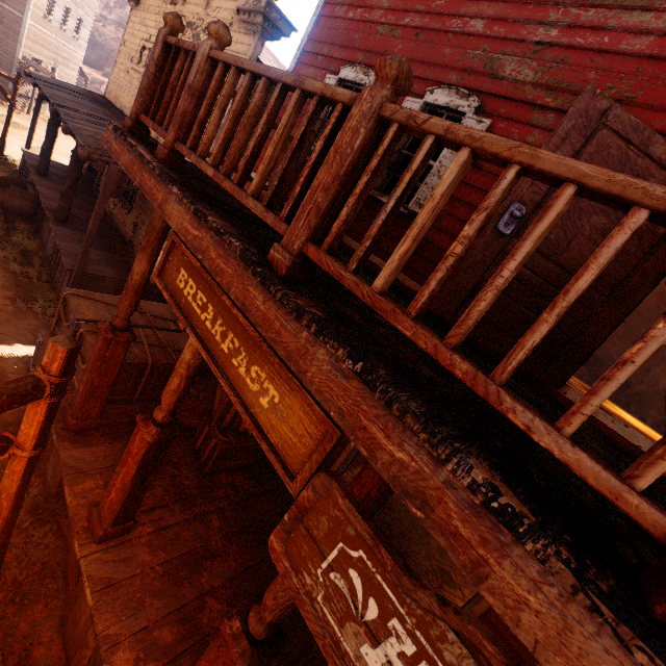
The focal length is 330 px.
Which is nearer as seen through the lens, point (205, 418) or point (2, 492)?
point (2, 492)

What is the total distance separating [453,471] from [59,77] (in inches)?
1473

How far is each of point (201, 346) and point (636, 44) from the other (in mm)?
5221

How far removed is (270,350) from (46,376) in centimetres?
213

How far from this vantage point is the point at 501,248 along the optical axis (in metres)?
3.12

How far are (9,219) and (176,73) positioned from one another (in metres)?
10.7

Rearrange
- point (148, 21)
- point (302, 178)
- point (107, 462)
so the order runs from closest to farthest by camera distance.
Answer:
1. point (302, 178)
2. point (107, 462)
3. point (148, 21)

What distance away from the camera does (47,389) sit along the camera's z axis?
2.59 m

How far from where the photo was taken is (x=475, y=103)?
173 inches

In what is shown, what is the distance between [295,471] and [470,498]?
0.77 m

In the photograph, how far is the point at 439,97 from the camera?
185 inches

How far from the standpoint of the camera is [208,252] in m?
1.99

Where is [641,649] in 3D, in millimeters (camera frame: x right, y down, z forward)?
(676, 694, 729)

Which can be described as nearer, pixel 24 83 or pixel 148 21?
pixel 148 21

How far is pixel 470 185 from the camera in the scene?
437cm

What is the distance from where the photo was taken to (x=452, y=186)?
1.33m

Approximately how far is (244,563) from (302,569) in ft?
12.3

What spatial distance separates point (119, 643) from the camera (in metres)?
3.12

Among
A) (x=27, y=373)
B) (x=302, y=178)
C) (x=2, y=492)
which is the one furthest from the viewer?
(x=27, y=373)

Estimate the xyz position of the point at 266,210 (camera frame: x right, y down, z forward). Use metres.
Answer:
(-0.38, -0.71, 1.93)

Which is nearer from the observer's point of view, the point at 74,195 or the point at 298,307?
the point at 298,307

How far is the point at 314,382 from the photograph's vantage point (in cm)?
139

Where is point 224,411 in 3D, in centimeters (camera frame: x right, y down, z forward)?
(-168, 121, 515)
